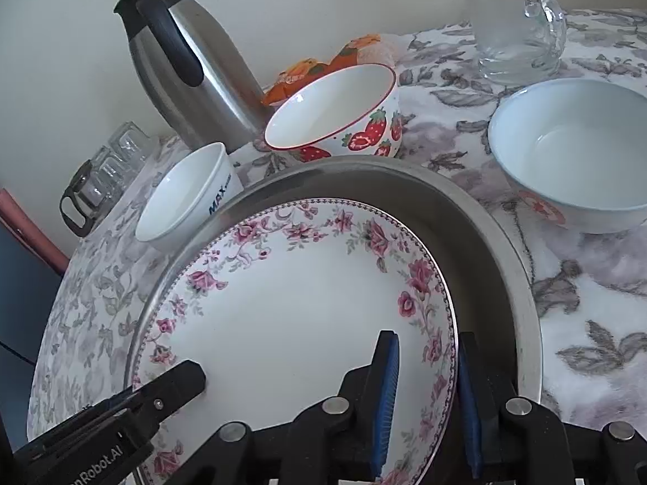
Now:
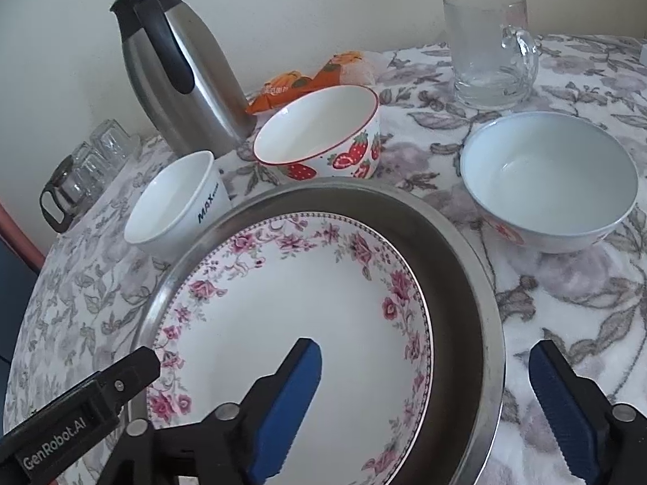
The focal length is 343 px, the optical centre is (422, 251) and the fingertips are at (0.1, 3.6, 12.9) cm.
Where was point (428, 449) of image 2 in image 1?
[451, 466]
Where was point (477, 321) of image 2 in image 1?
[510, 315]
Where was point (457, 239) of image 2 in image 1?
[486, 222]
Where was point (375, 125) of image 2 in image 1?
[393, 102]
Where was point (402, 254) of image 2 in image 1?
[423, 240]
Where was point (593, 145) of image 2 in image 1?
[634, 111]
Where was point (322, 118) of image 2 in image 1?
[337, 100]
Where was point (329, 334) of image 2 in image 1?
[341, 332]
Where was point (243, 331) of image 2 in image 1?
[246, 325]
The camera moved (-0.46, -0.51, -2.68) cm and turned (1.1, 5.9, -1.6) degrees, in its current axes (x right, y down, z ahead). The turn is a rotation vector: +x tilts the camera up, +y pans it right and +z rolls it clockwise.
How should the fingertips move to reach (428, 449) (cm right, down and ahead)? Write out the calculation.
In image 1: (451, 466)
Lens distortion: too large to triangulate
Depth by eye ≈ 11.4 cm
Right of the camera ≈ 0.3 cm
Down from the camera ≈ 7.5 cm
Offset = (right, down, depth) - fingertips = (0.3, 7.5, 11.4) - (0.1, 3.6, 12.9) = (0.2, 3.9, -1.5) cm
Between the fingers? no
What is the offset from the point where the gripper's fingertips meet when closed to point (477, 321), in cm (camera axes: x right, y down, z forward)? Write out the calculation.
In image 1: (510, 315)
Lens distortion: small
Without the rotation = (510, 315) rotated by (-1.1, -5.9, 1.6) degrees = (472, 322)
Shift in x = 472 - 477 = -5 px, too small to triangulate
Depth by eye ≈ 13.8 cm
Right of the camera = (x - centre x) · depth / focal length = (477 - 422) · 13.8 / 343 = 2.2 cm
Down from the camera = (y - centre y) · depth / focal length = (321 - 251) · 13.8 / 343 = 2.8 cm
Offset = (right, down, depth) - fingertips = (2.2, 2.8, 13.8) - (0.1, 3.6, 12.9) = (2.1, -0.8, 0.9) cm
Between the fingers? maybe
